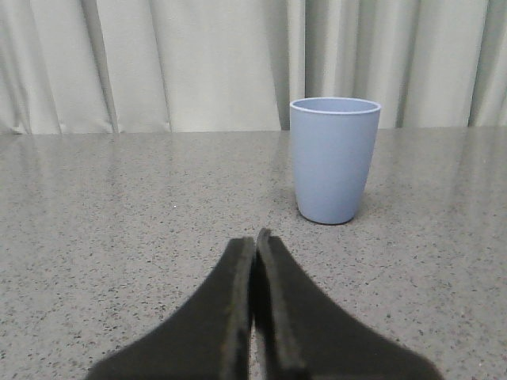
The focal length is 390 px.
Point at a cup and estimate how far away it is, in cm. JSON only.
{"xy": [333, 130], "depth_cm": 31.1}
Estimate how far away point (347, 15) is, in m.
0.658
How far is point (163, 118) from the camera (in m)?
0.673
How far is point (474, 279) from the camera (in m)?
0.280
